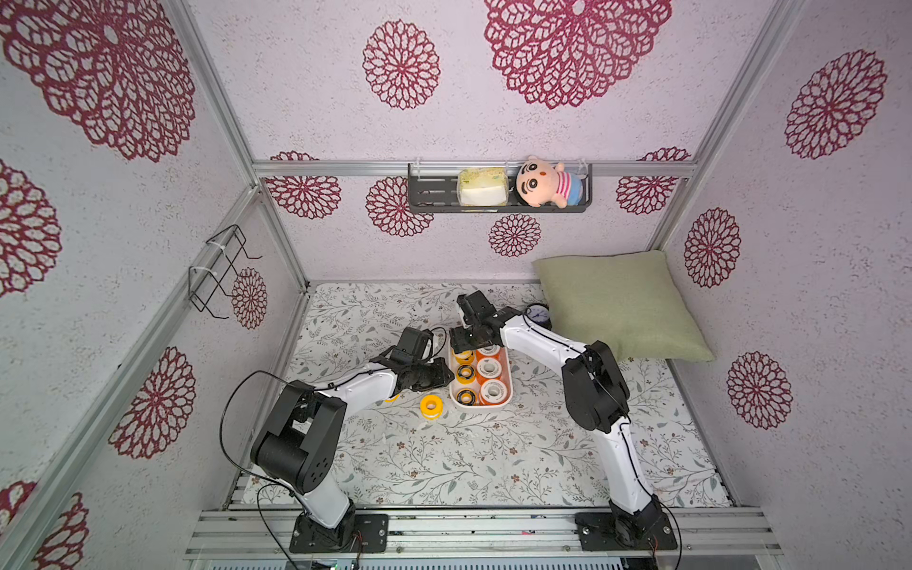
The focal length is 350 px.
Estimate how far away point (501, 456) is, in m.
0.863
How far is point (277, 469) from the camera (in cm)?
46.9
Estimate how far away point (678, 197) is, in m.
1.022
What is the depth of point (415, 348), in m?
0.760
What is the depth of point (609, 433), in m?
0.596
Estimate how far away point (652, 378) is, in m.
0.999
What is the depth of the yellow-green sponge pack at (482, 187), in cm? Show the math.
Real size ≈ 12.9 cm
Edges: (457, 187), (507, 187)
Apparent size = 507 - 457 = 50 px
Distance = focal length * real size / apparent size = 350 * 12.9 / 50 = 90.3 cm
